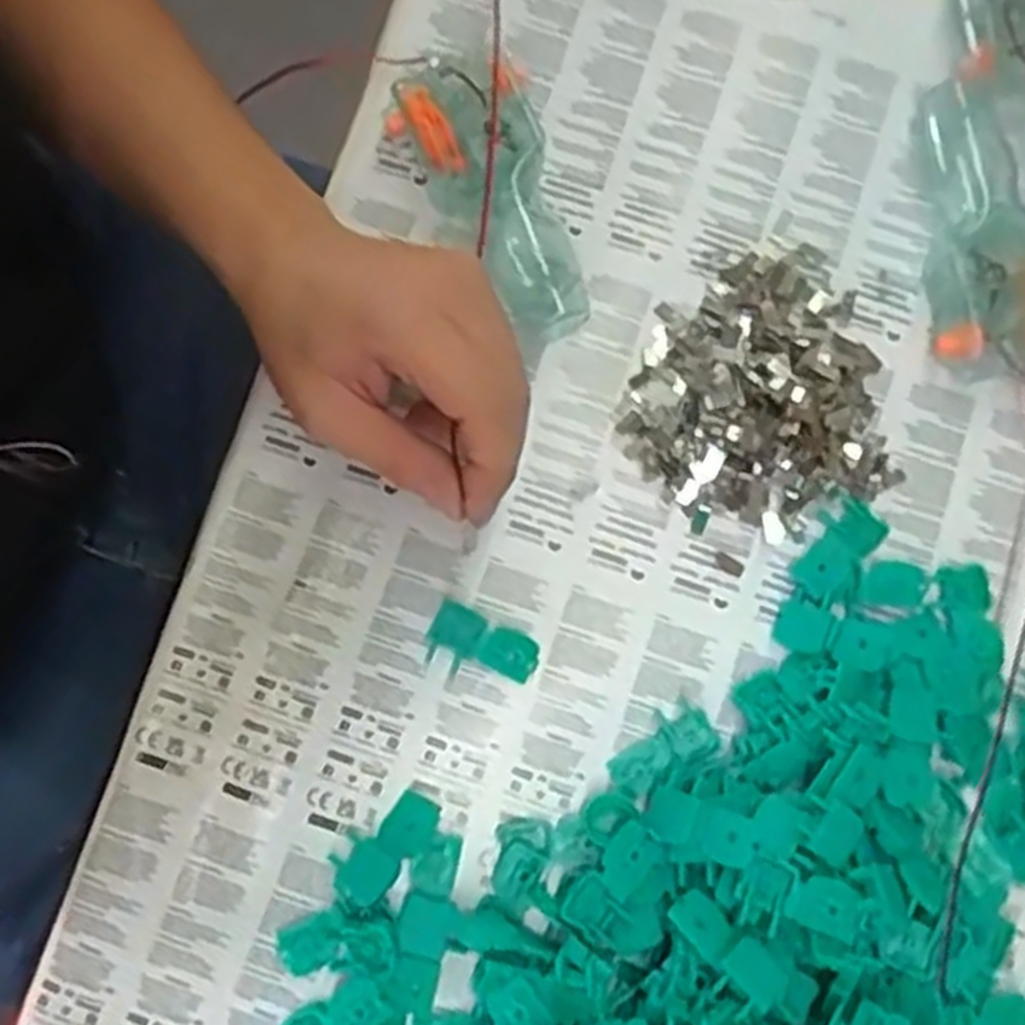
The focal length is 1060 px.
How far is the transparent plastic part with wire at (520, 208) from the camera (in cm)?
43.0
